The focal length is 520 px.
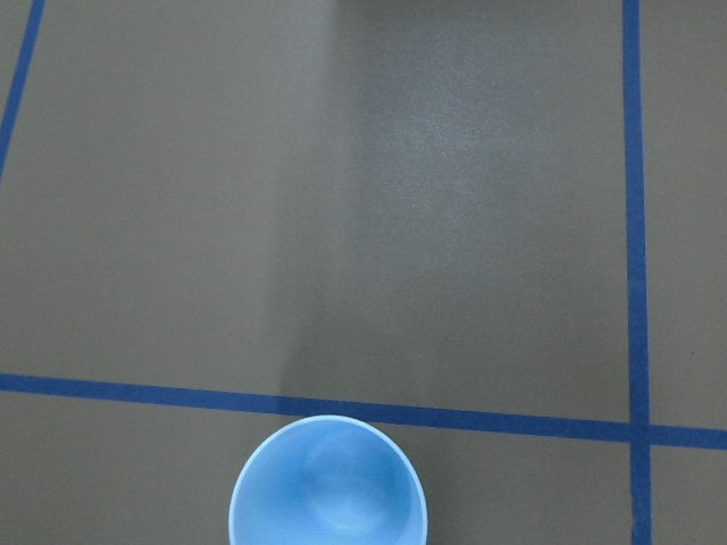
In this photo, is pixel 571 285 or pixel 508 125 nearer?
pixel 571 285

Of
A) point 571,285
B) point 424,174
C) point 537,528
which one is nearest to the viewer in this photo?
point 537,528

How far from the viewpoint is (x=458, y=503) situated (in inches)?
10.79

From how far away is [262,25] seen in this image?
34.3 cm

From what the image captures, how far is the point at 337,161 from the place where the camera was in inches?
12.53

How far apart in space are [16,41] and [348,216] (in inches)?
10.55

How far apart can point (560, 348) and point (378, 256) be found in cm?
11.2

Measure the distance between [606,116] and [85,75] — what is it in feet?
1.092

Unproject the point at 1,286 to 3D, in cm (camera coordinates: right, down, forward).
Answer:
(-22.5, 1.0, 32.4)

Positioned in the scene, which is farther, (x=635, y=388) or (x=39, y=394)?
(x=39, y=394)

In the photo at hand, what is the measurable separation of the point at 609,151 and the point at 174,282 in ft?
0.875

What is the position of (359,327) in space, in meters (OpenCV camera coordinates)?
(-0.002, 0.032, 0.298)

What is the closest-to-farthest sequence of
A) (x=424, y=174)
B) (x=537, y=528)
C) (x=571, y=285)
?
(x=537, y=528), (x=571, y=285), (x=424, y=174)

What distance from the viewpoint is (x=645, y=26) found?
12.43 inches

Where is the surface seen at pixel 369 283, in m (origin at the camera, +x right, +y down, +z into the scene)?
(0.003, 0.007, 0.302)

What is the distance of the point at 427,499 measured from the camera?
0.276m

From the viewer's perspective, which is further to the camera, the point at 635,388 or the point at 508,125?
the point at 508,125

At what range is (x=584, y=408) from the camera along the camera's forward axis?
277mm

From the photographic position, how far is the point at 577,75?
314mm

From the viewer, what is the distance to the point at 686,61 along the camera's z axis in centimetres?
30.9

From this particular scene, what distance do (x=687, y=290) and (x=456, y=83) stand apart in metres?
0.177

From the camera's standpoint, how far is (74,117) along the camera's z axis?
343mm

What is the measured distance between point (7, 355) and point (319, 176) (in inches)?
8.57
